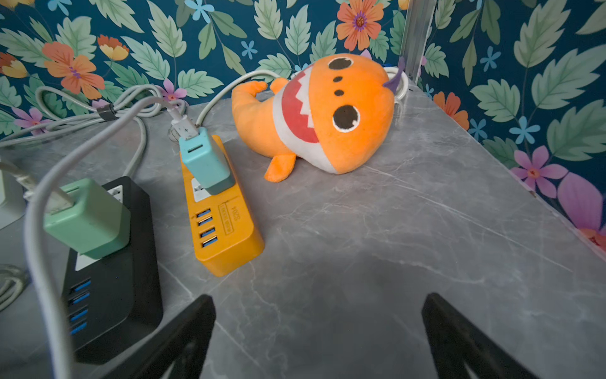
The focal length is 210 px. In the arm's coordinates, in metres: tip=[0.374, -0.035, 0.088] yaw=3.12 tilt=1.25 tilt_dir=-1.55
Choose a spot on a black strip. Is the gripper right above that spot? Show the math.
Black strip: pixel (108, 289)
Going straight down, the gripper lands at: (326, 343)
Error right in the picture ≈ -0.156 m
Error up in the picture ≈ 0.026 m
Picture right, in the arm's axes = (cos(yaw), sin(yaw)) = (cos(3.12), sin(3.12)) = (-1.000, 0.022)
Picture up, in the arm's axes = (-sin(yaw), cos(yaw)) = (-0.022, -1.000)
Move = error right × picture right + error up × picture up = -0.156 × (-1.000, 0.022) + 0.026 × (-0.022, -1.000) = (0.155, -0.029) m
New position = tip + move = (0.374, -0.035) + (0.155, -0.029) = (0.529, -0.064) m
Distance to move = √(0.155² + (-0.029)²) = 0.158 m
Lined up (within 0.02 m)? 0.158 ≥ 0.02, so no
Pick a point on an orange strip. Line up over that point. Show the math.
Orange strip: pixel (226, 229)
Going straight down, the gripper lands at: (326, 343)
Error right in the picture ≈ -0.076 m
Error up in the picture ≈ 0.065 m
Picture right, in the arm's axes = (cos(yaw), sin(yaw)) = (cos(3.12), sin(3.12)) = (-1.000, 0.022)
Picture up, in the arm's axes = (-sin(yaw), cos(yaw)) = (-0.022, -1.000)
Move = error right × picture right + error up × picture up = -0.076 × (-1.000, 0.022) + 0.065 × (-0.022, -1.000) = (0.075, -0.067) m
New position = tip + move = (0.374, -0.035) + (0.075, -0.067) = (0.449, -0.102) m
Distance to move = √(0.075² + (-0.067)²) = 0.101 m
Lined up before the move (within 0.02 m)? 0.101 ≥ 0.02, so no
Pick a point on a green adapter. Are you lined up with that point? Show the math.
Green adapter: pixel (87, 218)
Going straight down, the gripper lands at: (326, 343)
Error right in the picture ≈ -0.157 m
Error up in the picture ≈ 0.055 m
Picture right, in the arm's axes = (cos(yaw), sin(yaw)) = (cos(3.12), sin(3.12)) = (-1.000, 0.022)
Picture up, in the arm's axes = (-sin(yaw), cos(yaw)) = (-0.022, -1.000)
Move = error right × picture right + error up × picture up = -0.157 × (-1.000, 0.022) + 0.055 × (-0.022, -1.000) = (0.156, -0.058) m
New position = tip + move = (0.374, -0.035) + (0.156, -0.058) = (0.530, -0.093) m
Distance to move = √(0.156² + (-0.058)²) = 0.166 m
Lined up (within 0.02 m)? 0.166 ≥ 0.02, so no
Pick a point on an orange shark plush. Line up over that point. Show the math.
Orange shark plush: pixel (327, 115)
Going straight down, the gripper lands at: (326, 343)
Error right in the picture ≈ 0.012 m
Error up in the picture ≈ 0.137 m
Picture right, in the arm's axes = (cos(yaw), sin(yaw)) = (cos(3.12), sin(3.12)) = (-1.000, 0.022)
Picture up, in the arm's axes = (-sin(yaw), cos(yaw)) = (-0.022, -1.000)
Move = error right × picture right + error up × picture up = 0.012 × (-1.000, 0.022) + 0.137 × (-0.022, -1.000) = (-0.015, -0.137) m
New position = tip + move = (0.374, -0.035) + (-0.015, -0.137) = (0.359, -0.172) m
Distance to move = √((-0.015)² + (-0.137)²) = 0.138 m
Lined up before the move (within 0.02 m)? 0.138 ≥ 0.02, so no
